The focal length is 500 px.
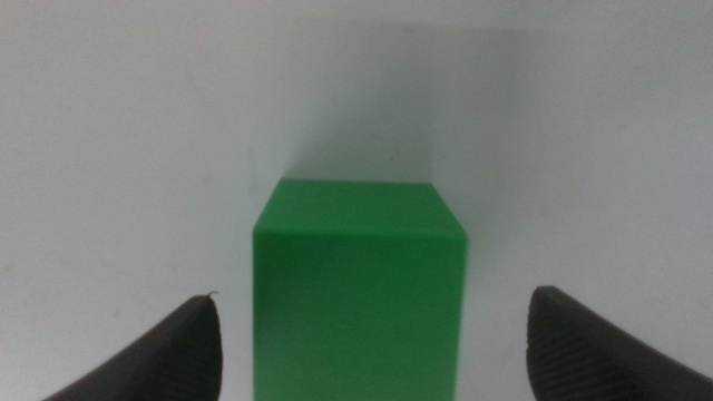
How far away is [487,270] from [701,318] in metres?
0.079

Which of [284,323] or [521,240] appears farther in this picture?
[521,240]

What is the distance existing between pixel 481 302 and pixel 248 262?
0.083 m

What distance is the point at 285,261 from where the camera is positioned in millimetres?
119

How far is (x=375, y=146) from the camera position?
0.165 m

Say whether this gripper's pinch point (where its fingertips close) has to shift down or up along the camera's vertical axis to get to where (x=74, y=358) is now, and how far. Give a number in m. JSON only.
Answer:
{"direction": "down", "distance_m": 0.025}

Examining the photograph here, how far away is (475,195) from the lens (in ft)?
0.555

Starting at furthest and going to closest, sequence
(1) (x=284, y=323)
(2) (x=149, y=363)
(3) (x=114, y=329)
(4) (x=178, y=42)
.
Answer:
(3) (x=114, y=329), (4) (x=178, y=42), (1) (x=284, y=323), (2) (x=149, y=363)

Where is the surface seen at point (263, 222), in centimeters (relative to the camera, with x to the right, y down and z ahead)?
(-2.3, 0.5, 12.6)

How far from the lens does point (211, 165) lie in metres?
0.165

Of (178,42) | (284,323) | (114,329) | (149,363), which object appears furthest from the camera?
(114,329)

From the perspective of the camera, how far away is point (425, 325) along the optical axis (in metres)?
0.127

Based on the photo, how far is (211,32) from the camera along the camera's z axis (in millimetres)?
156

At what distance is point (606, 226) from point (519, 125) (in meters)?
0.047

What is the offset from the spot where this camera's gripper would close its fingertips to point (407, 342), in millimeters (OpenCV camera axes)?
(9, 4, 7)

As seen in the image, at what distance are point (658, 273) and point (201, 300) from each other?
153 millimetres

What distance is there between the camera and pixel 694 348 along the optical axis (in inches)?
7.20

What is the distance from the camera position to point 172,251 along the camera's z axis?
171mm

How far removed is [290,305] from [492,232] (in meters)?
0.082

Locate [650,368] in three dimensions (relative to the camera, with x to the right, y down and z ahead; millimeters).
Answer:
(47, 27, 81)

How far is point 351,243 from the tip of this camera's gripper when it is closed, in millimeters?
22

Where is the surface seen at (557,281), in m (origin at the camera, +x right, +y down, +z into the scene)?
(0.071, 0.028, 0.178)

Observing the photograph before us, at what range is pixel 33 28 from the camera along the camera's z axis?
0.153 meters

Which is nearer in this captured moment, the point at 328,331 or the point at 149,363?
the point at 149,363

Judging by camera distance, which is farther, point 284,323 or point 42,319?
point 42,319

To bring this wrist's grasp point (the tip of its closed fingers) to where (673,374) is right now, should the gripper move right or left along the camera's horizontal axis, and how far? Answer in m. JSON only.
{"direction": "right", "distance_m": 0.045}
